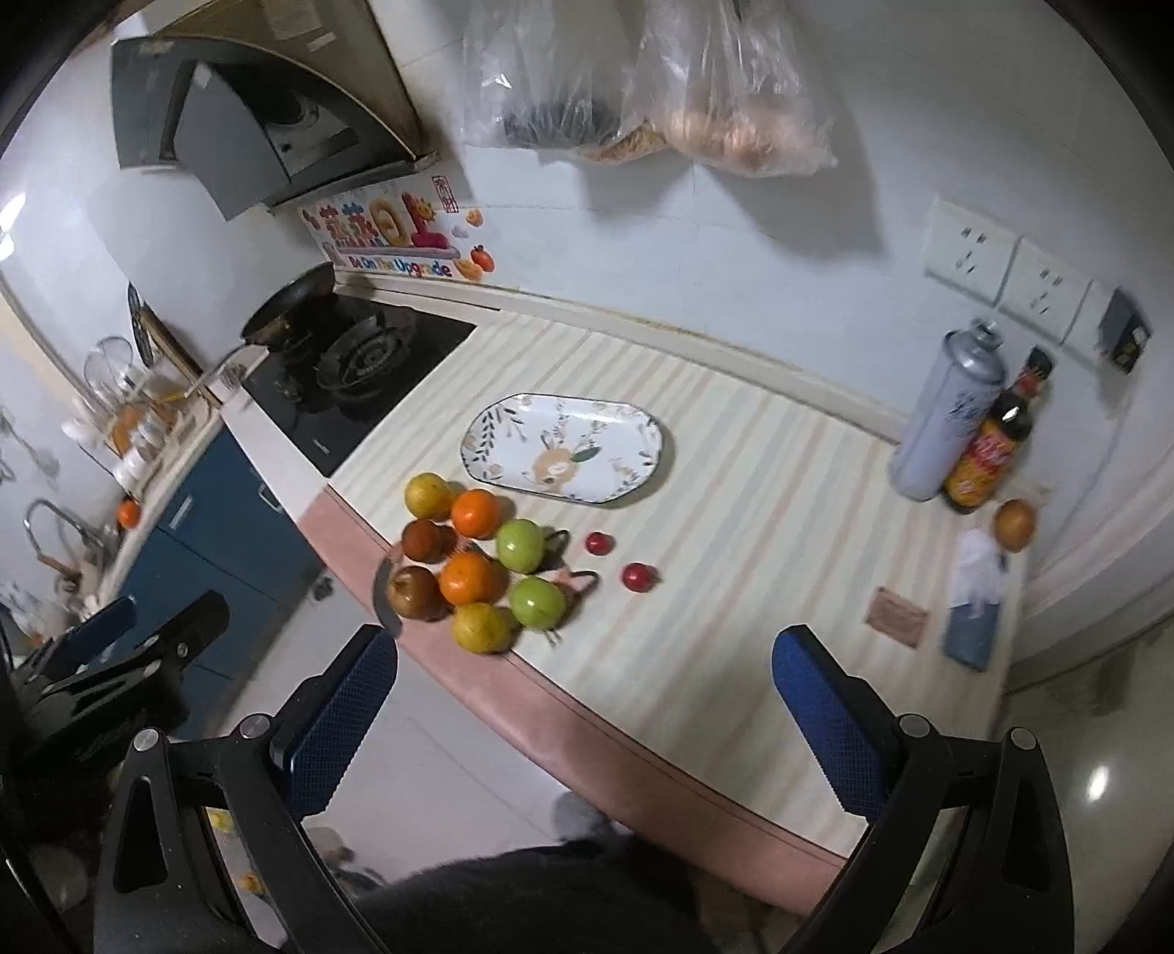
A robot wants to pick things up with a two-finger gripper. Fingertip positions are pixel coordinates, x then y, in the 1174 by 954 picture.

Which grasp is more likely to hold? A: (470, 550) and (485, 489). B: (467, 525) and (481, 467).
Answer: A

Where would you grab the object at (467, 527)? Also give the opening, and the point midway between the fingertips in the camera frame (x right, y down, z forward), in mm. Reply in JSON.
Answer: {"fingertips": [[456, 539], [504, 499]], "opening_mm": 80, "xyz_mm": [-131, 24, 561]}

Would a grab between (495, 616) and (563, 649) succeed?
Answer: No

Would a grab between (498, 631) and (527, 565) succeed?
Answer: No

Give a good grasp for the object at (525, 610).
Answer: [[516, 630], [566, 583]]

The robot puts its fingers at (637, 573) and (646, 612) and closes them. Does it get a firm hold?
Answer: No

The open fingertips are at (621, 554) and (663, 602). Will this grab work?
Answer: Yes

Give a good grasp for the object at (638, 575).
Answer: [[614, 587], [659, 574]]

